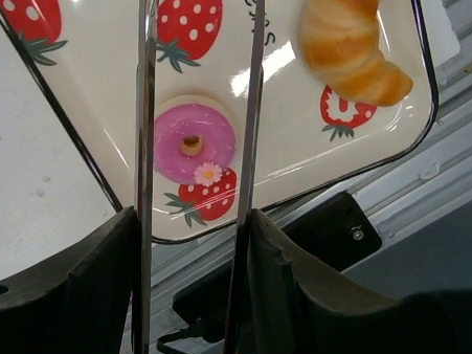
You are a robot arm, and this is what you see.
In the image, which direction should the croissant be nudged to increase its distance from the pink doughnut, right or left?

right

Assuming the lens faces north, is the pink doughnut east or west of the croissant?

west

